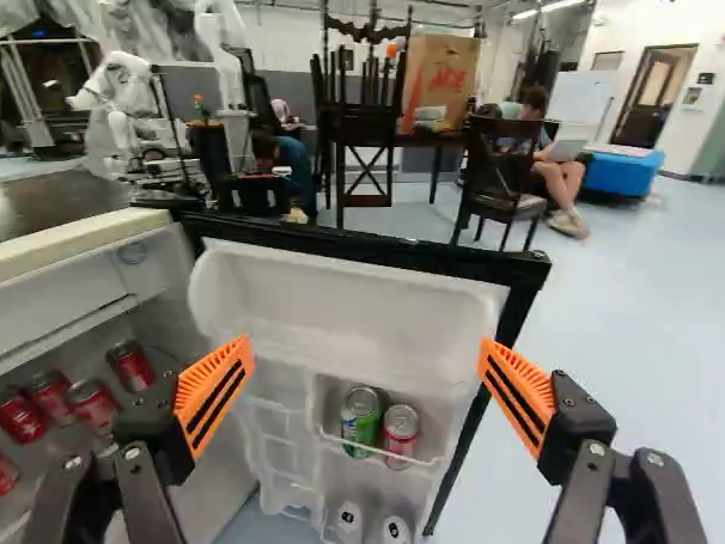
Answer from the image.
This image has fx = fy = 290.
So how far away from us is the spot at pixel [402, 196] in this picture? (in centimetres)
328cm or so.
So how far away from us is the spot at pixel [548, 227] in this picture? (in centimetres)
261cm or so.
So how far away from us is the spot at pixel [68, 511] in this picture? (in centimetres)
8cm or so.
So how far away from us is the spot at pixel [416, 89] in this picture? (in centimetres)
215cm or so.
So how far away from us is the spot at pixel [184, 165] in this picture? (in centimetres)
211cm or so.
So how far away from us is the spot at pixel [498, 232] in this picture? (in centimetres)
245cm or so.
